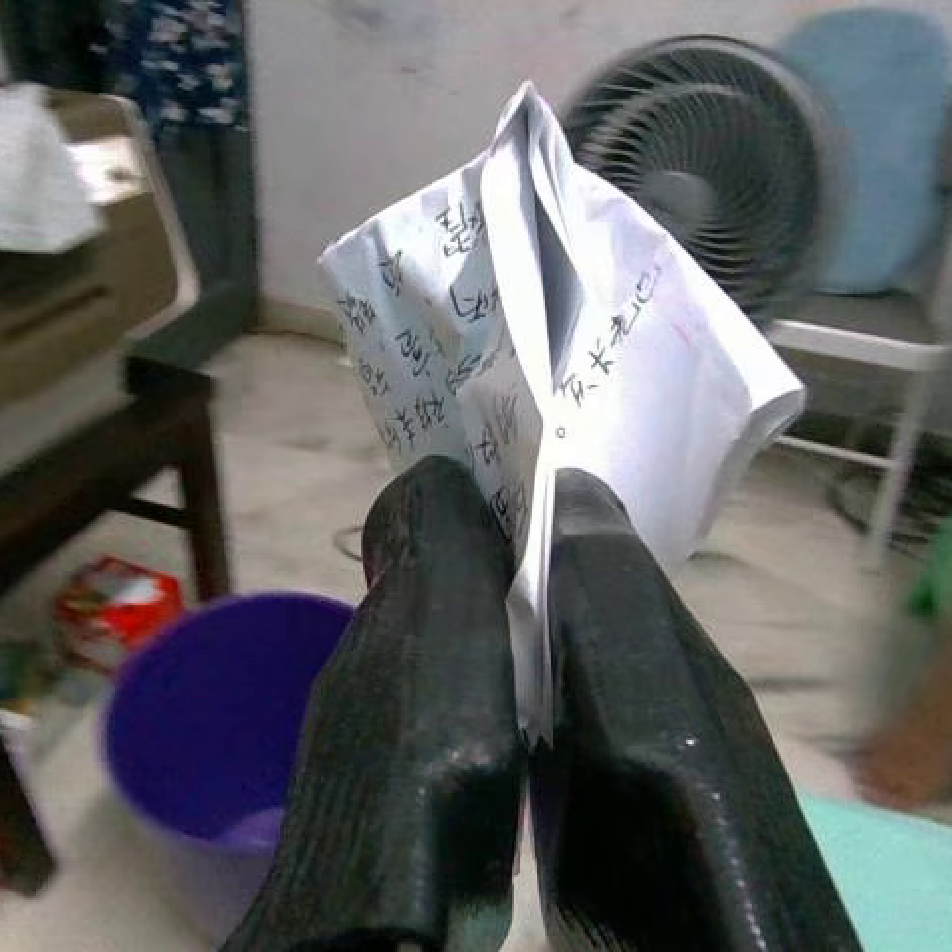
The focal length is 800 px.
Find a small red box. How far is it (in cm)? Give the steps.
Location: (118, 603)
Opposite edges: (64, 649), (154, 572)
Size in pixels = sqrt((154 - 64)**2 + (649 - 572)**2) = 118 px
Physical size ~ 14.7 cm
Distance = focal length * physical size / size in pixels = 800 * 14.7 / 118 = 99.7 cm
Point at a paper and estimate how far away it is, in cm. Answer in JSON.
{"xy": [536, 332], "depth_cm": 8.4}
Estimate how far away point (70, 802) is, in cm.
90.8
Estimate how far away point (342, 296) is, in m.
0.111
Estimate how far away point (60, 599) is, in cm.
102.2
